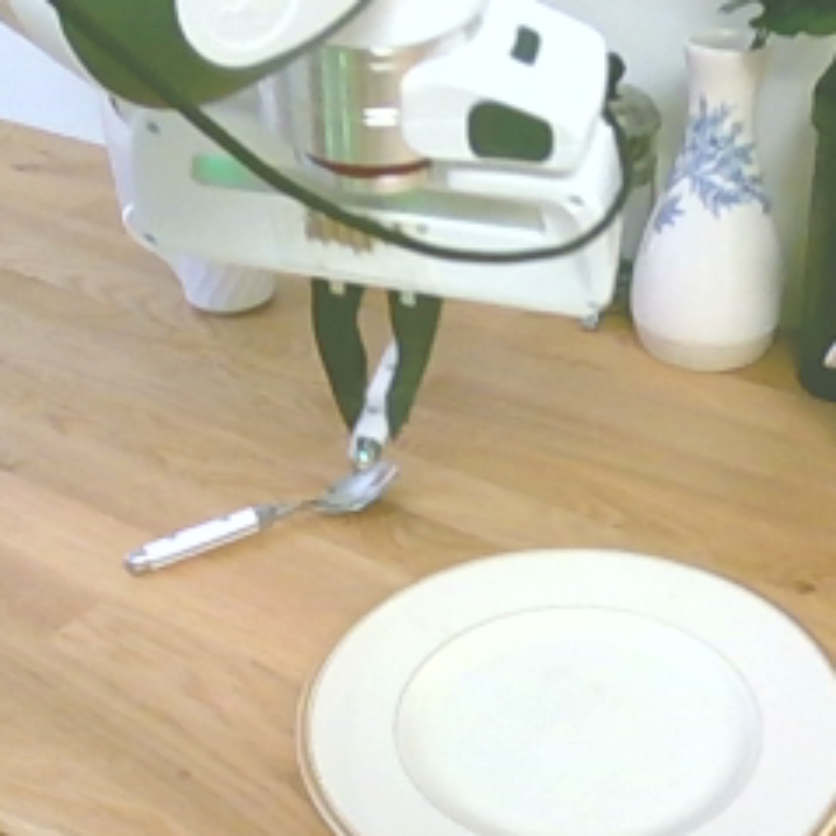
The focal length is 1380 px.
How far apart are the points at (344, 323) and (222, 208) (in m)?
0.07
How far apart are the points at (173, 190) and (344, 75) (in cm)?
11.5
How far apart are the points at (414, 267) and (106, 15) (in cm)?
20.0
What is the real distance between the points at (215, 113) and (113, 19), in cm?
15.1
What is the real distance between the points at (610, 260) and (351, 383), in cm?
14.4
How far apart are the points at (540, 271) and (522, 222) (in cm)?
2.2
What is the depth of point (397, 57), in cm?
46.1
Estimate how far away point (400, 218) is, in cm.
53.8
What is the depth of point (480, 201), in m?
0.53
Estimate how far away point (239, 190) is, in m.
0.54
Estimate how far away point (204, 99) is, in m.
0.40
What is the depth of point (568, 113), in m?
0.48
